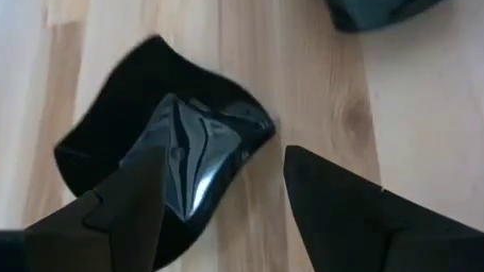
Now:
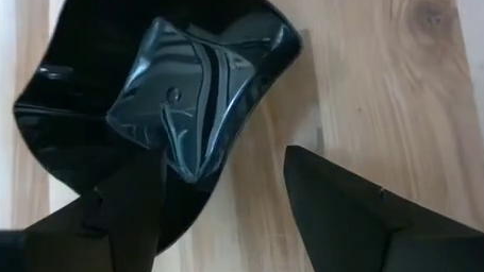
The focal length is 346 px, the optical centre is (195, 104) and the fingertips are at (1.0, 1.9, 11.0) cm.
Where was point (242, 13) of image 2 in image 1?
[234, 99]
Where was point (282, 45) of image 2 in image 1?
[262, 127]
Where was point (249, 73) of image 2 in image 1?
[236, 141]
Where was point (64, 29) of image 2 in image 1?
[106, 98]
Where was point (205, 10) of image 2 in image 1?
[207, 93]
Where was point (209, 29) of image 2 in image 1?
[207, 104]
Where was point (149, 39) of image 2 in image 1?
[162, 107]
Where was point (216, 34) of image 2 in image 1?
[211, 108]
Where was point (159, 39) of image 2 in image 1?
[169, 108]
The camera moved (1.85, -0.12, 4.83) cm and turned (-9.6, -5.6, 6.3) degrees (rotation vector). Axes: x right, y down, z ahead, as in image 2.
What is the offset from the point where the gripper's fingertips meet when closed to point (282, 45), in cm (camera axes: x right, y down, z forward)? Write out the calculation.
Match in image 1: (262, 127)
Lens distortion: small
Without the rotation = (262, 127) rotated by (9.6, 5.6, -6.3) degrees = (297, 59)
Shift in x = 297 - 282 = 15 px
Pixels from centre = 297 - 195 = 102 px
Depth = (focal length * move right - pixels from centre * move ahead) / shift = (346 * 1.85 - 102 * 4.83) / 15 = (640.1 - 492.66) / 15 = 147.44 / 15 = 9.8 cm
Right of the camera = (x - centre x) * depth / focal length = (282 - 195) * 9.8 / 346 = 2.5 cm
Down from the camera = (y - centre y) * depth / focal length = (45 - 104) * 9.8 / 346 = -1.7 cm
Offset = (right, down, depth) - fingertips = (2.5, -1.7, 9.8) - (1.0, 1.9, 11.0) = (1.5, -3.6, -1.2) cm
Between the fingers? no
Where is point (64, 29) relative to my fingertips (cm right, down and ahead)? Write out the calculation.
Match in image 1: (106, 98)
Lens distortion: small
Without the rotation = (106, 98) rotated by (9.6, 5.6, -6.3) degrees = (137, 48)
Shift in x = 137 - 64 = 73 px
Pixels from centre = 137 - 195 = -58 px
Depth = (focal length * move right - pixels from centre * move ahead) / shift = (346 * 1.85 - (-58) * 4.83) / 73 = (640.1 - (-280.14)) / 73 = 920.24 / 73 = 12.6 cm
Right of the camera = (x - centre x) * depth / focal length = (64 - 195) * 12.6 / 346 = -4.8 cm
Down from the camera = (y - centre y) * depth / focal length = (29 - 104) * 12.6 / 346 = -2.7 cm
Offset = (right, down, depth) - fingertips = (-4.8, -2.7, 12.6) - (1.0, 1.9, 11.0) = (-5.8, -4.6, 1.6) cm
Between the fingers? no
